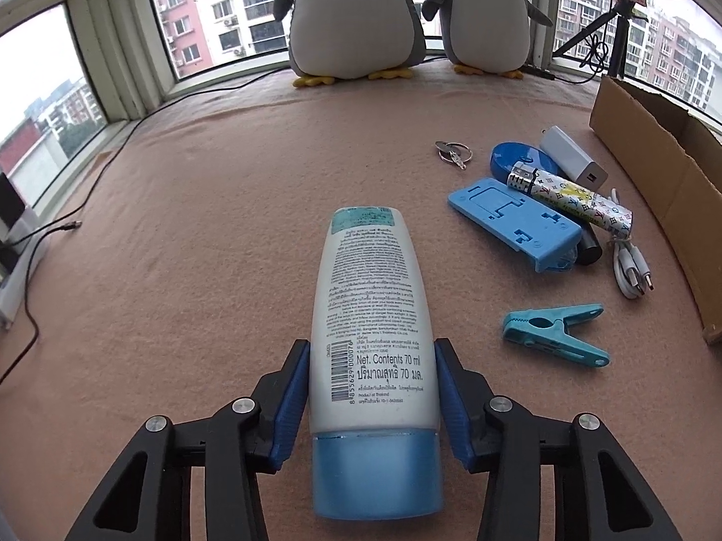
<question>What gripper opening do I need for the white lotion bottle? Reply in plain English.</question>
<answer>I'd say 4.4 cm.</answer>
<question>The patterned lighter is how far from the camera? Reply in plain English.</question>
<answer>Looks like 14.1 cm.</answer>
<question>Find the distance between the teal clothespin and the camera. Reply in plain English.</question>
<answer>Roughly 10.9 cm.</answer>
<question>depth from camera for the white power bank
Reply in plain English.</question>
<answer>The camera is 16.2 cm from the white power bank.</answer>
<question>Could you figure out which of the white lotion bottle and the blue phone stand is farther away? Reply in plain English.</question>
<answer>The blue phone stand is farther.</answer>
